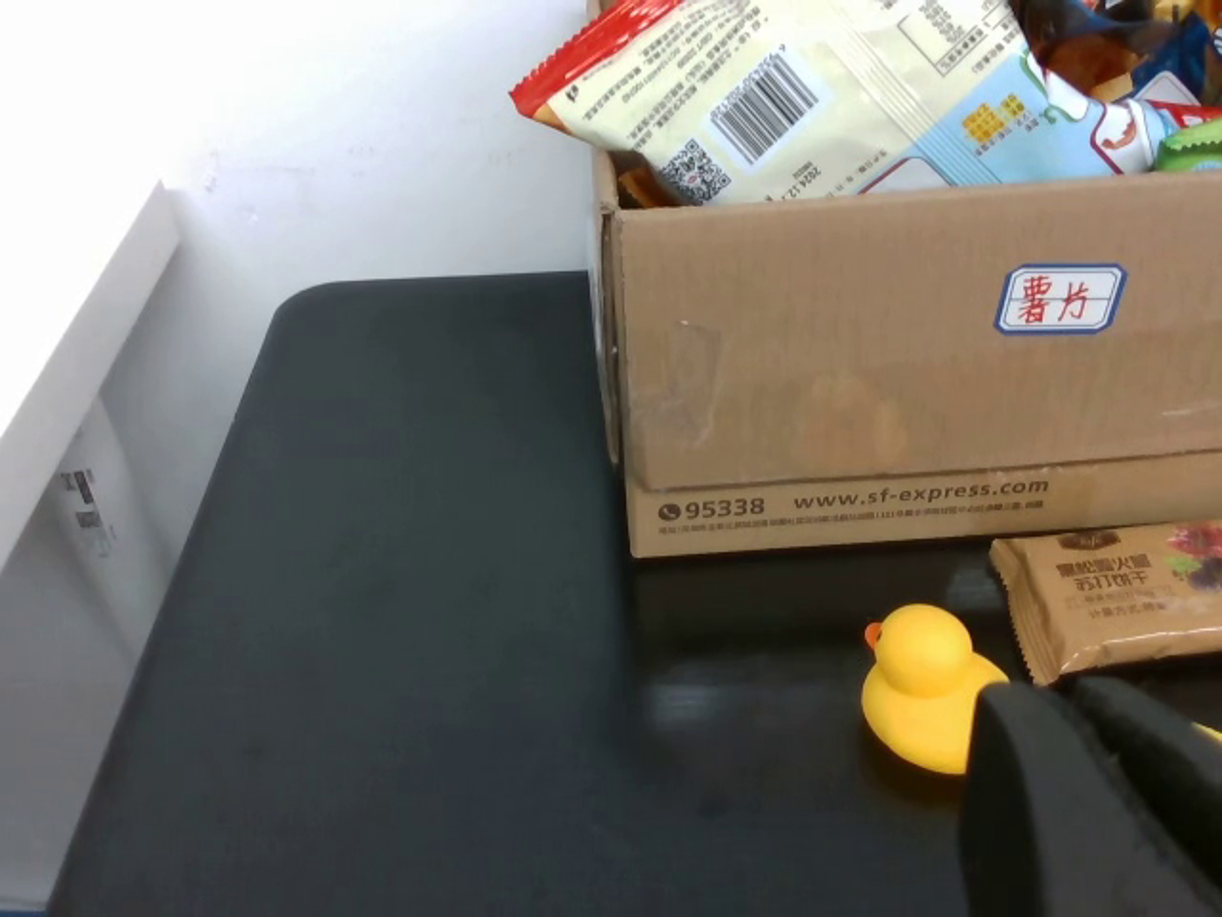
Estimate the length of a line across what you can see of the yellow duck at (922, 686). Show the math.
Physical size ≈ 4.1 cm
Endpoints: (893, 749), (954, 618)
Size in pixels = √((954 - 893)² + (749 - 618)²) = 145 px
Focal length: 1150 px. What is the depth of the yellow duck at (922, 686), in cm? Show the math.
Depth = focal length · physical size / size in pixels = 1150 · 4.1 / 145 = 32.5 cm
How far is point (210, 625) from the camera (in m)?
0.380
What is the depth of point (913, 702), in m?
0.321
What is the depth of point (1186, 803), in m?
0.089
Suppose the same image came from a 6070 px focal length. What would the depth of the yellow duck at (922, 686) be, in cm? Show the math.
Depth = focal length · physical size / size in pixels = 6070 · 4.1 / 145 = 171.6 cm
